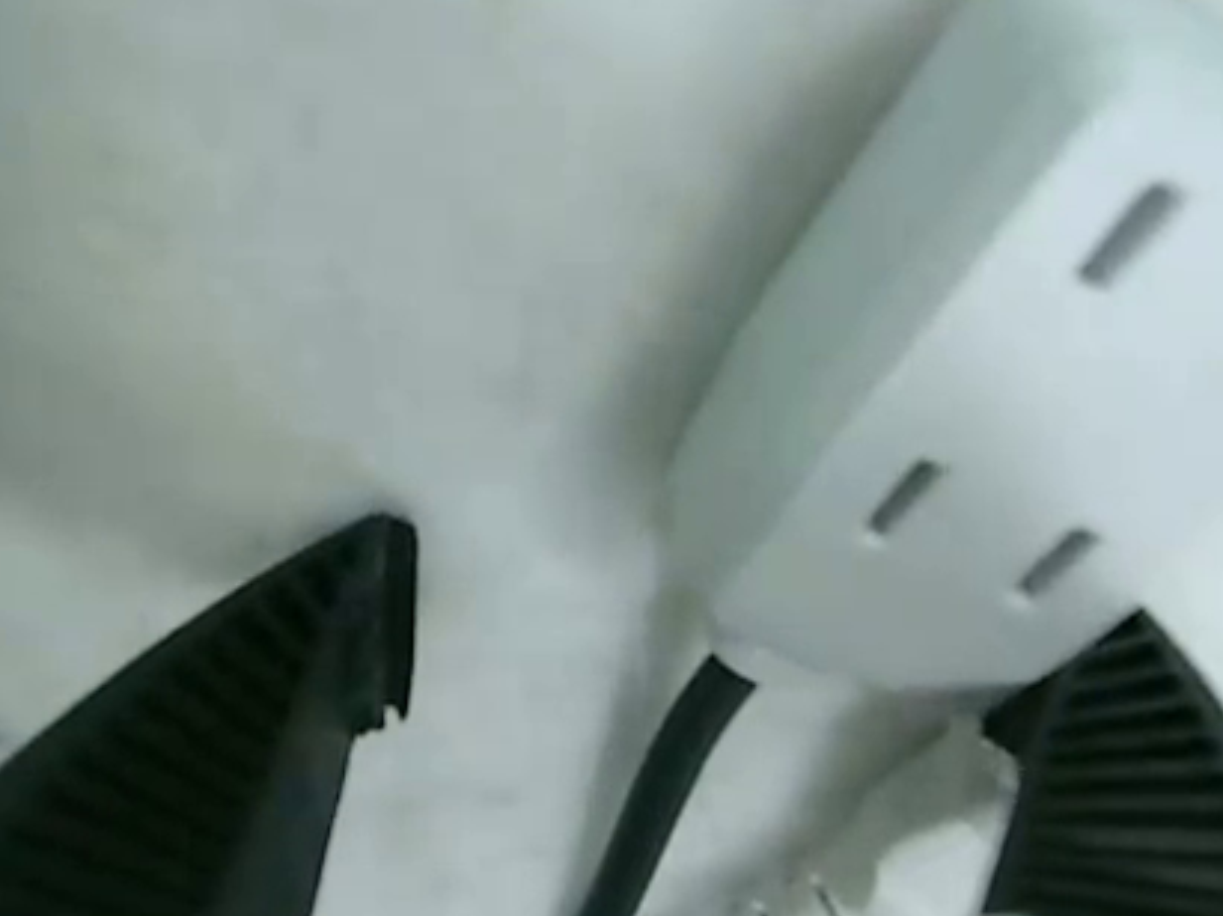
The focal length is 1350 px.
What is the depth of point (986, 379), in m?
0.10
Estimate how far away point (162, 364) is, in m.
0.12
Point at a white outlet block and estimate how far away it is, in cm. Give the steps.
Location: (1108, 257)
Edges: (811, 229), (1221, 510)
Apparent span = √((1221 - 811)² + (510 - 229)²) = 497 px
Real span ≈ 3.7 cm
Depth = focal length · real span / apparent span = 1350 · 3.7 / 497 = 10.1 cm
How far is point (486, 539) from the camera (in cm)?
13.4
